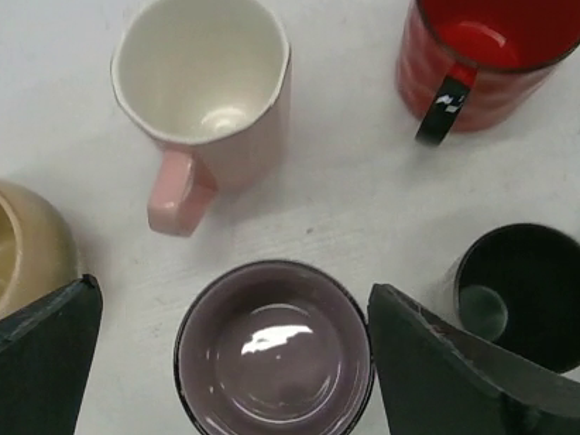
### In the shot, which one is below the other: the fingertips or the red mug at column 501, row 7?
the fingertips

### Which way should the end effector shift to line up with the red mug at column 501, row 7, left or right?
right

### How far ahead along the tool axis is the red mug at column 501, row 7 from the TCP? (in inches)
9.3 inches

